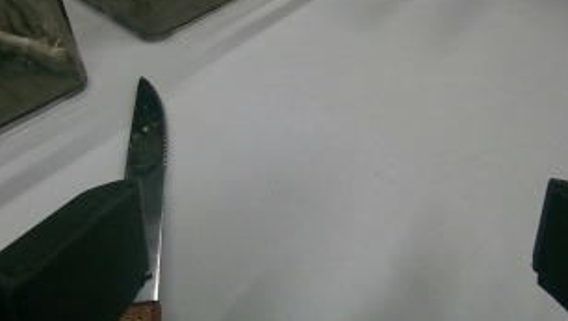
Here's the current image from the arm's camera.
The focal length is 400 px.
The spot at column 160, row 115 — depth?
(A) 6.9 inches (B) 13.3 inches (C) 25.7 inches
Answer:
(A) 6.9 inches
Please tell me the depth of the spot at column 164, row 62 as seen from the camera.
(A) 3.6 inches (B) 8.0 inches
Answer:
(B) 8.0 inches
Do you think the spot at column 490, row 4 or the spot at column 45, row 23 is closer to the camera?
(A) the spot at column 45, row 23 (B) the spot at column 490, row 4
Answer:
(A) the spot at column 45, row 23
